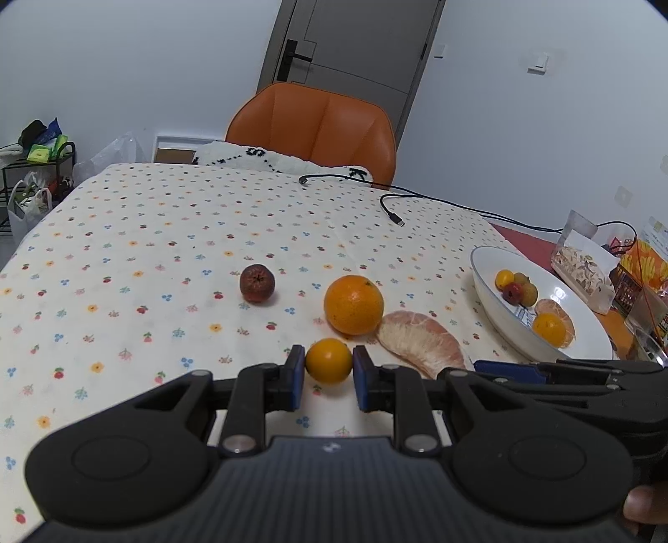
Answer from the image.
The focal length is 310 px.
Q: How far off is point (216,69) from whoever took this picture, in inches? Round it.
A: 49 inches.
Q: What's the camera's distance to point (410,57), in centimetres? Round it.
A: Somewhere near 143 centimetres.
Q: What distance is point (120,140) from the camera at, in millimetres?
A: The depth is 1109 millimetres.
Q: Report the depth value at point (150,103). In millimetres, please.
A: 1213 millimetres or so.
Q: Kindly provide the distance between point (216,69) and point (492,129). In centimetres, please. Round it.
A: That's roughly 135 centimetres.
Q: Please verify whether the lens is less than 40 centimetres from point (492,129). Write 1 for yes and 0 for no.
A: 0
